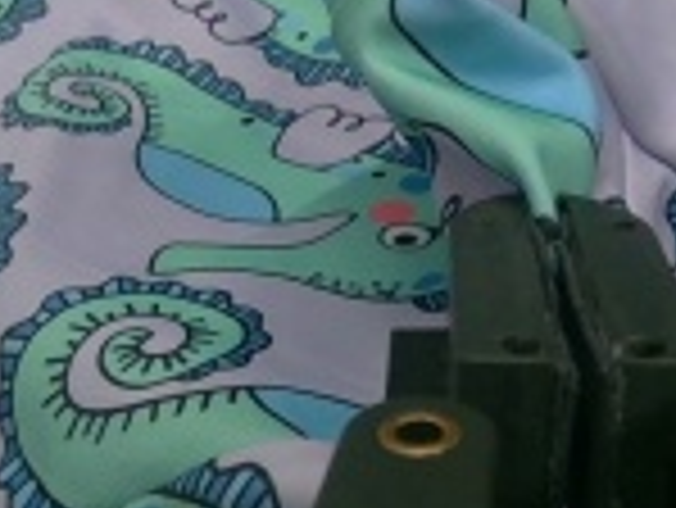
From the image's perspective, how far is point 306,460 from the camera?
0.146 m

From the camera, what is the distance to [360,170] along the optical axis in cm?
21.2

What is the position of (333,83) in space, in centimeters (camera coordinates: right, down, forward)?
(-0.1, -3.9, 22.7)

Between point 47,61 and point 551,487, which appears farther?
point 47,61

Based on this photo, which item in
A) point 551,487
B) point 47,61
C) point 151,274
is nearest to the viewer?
point 551,487

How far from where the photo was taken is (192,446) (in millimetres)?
164

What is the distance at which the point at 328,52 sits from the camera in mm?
232

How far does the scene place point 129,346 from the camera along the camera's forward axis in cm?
18.0

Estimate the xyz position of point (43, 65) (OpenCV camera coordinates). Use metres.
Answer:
(-0.065, -0.042, 0.226)

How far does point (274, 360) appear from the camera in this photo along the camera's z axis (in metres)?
0.178

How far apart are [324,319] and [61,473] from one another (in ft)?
0.171

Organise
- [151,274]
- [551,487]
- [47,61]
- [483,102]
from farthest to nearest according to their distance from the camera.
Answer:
[47,61], [151,274], [483,102], [551,487]

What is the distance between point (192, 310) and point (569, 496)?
11.2cm

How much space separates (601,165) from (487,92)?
0.074 ft

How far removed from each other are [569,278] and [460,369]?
21 mm

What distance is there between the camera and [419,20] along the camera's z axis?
11.8 centimetres

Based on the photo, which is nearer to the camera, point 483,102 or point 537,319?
point 537,319

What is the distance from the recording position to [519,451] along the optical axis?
0.079 m

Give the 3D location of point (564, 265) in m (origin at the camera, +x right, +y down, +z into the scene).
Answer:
(0.023, 0.001, 0.097)

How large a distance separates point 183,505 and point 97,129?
97 millimetres

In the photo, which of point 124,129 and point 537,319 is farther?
point 124,129

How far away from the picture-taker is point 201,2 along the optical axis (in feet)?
0.788

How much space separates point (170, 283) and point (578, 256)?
111mm
